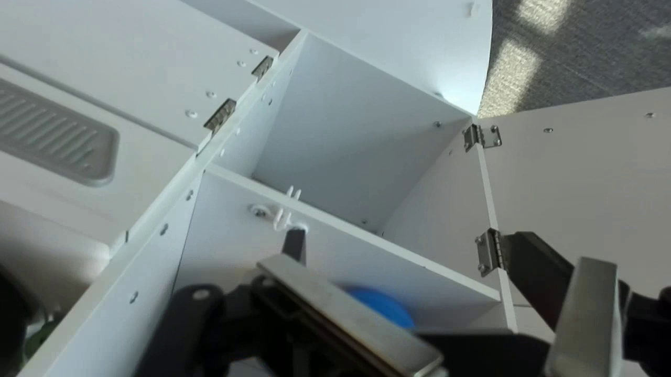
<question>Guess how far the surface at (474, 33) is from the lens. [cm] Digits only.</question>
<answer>53.2</answer>
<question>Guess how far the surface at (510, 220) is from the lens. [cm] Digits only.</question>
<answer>37.1</answer>
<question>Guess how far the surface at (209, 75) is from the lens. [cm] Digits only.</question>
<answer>31.7</answer>
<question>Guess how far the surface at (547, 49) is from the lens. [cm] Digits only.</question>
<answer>126.8</answer>
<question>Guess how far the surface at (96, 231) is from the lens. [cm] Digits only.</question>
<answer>18.7</answer>
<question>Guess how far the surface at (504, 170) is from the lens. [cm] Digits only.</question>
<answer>43.2</answer>
